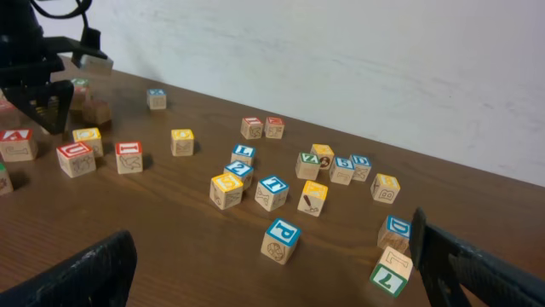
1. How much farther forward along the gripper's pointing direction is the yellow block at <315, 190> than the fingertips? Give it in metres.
around 0.236 metres
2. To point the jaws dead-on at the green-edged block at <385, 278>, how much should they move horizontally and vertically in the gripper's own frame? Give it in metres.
right 0.119 metres and down 0.166 metres
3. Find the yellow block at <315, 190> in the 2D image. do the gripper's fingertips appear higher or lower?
lower
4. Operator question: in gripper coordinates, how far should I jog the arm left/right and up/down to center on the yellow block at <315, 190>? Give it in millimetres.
right 58 millimetres and down 124 millimetres
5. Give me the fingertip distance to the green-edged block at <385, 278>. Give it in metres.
around 0.244 metres
